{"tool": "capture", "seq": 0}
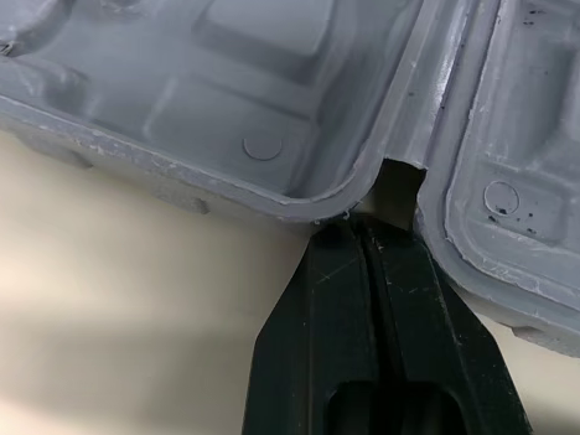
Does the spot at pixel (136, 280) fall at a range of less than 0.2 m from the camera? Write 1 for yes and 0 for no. 1
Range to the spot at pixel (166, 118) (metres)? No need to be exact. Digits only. 0.10
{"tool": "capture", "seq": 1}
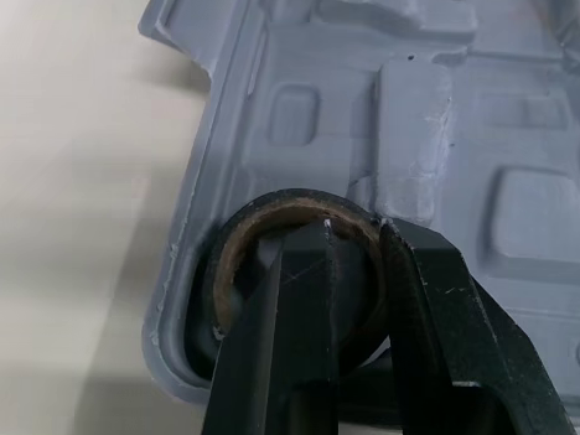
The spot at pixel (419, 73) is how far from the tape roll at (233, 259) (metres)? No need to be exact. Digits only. 0.07
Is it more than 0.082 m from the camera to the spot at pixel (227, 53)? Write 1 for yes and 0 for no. 1
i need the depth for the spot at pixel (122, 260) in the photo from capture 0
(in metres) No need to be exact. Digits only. 0.10
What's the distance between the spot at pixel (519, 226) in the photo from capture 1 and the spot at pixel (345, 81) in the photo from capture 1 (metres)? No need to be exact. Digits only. 0.06
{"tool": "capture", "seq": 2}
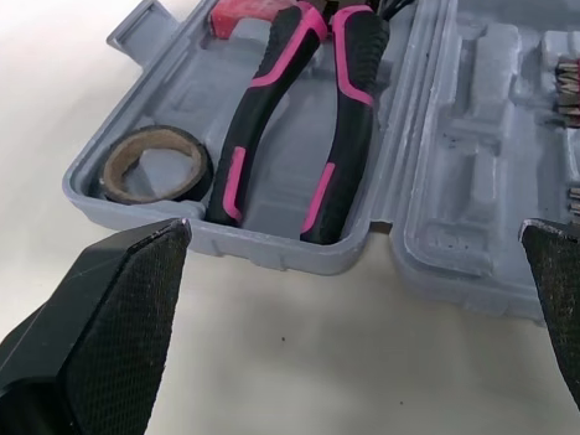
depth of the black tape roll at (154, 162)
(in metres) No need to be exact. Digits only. 0.21
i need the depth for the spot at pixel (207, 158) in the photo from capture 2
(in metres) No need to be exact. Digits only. 0.20
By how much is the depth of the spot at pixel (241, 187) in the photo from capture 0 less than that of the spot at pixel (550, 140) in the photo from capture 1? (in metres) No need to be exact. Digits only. 0.05
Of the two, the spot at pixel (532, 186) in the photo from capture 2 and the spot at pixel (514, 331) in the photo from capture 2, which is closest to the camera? spot at pixel (514, 331) in the photo from capture 2
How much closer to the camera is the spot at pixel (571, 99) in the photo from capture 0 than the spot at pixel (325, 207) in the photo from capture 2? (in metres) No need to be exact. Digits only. 0.07
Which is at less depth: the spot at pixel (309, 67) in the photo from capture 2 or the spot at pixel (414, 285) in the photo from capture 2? spot at pixel (414, 285) in the photo from capture 2
